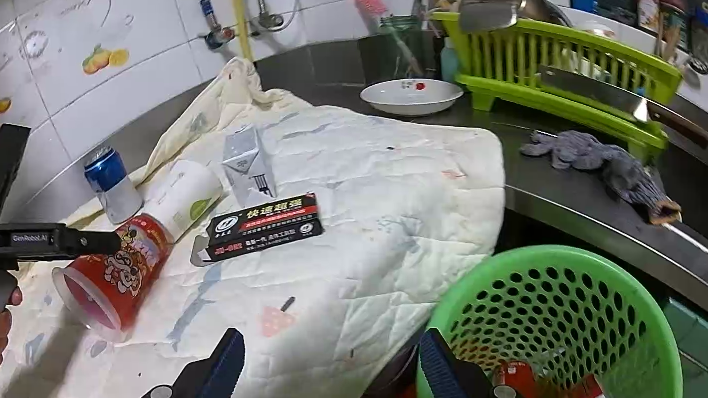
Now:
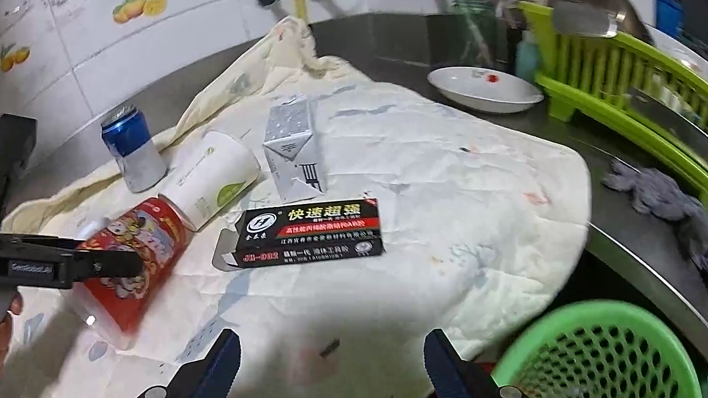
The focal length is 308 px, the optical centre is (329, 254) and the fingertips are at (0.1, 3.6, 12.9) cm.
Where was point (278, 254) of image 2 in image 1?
[241, 244]
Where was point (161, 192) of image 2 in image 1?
[144, 212]
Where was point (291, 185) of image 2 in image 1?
[247, 195]
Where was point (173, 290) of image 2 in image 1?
[161, 288]
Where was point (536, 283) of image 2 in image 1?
[469, 245]
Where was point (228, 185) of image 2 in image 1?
[198, 201]
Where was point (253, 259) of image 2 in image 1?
[222, 252]
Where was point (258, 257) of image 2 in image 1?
[226, 249]
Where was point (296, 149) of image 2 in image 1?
[248, 164]
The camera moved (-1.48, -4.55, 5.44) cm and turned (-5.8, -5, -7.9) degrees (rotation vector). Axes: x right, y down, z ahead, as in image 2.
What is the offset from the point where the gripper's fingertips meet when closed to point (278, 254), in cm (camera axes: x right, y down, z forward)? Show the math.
Match in image 1: (241, 244)
Lens distortion: small
Corrected for the turn = (241, 244) rotated by (5.8, 5, 7.9) degrees = (273, 203)
Shift in y = 203 - 254 = -51 px
Pixels from centre = 203 - 254 = -51 px
Depth = (focal length · move down - pixels from centre · move ahead) / shift = (308 · (-4.55) - (-51) · 5.44) / (-51) = (-1401.4 - (-277.44)) / (-51) = -1123.96 / (-51) = 22.0 cm
Right of the camera = (x - centre x) · depth / focal length = (278 - 329) · 22.0 / 308 = -3.6 cm
Down from the camera = (y - centre y) · depth / focal length = (254 - 254) · 22.0 / 308 = 0.0 cm
From the fingertips = (right, down, depth) - fingertips = (-3.6, 0.0, 22.0) - (0.1, 3.6, 12.9) = (-3.7, -3.6, 9.1) cm
Between the fingers? no
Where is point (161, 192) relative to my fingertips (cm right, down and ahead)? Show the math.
Match in image 1: (144, 212)
Lens distortion: too large to triangulate
Depth ≈ 24.1 cm
Right of the camera ≈ -14.9 cm
Down from the camera ≈ -5.5 cm
From the fingertips = (right, down, depth) - fingertips = (-14.9, -5.5, 24.1) - (0.1, 3.6, 12.9) = (-15.0, -9.1, 11.2) cm
Between the fingers? no
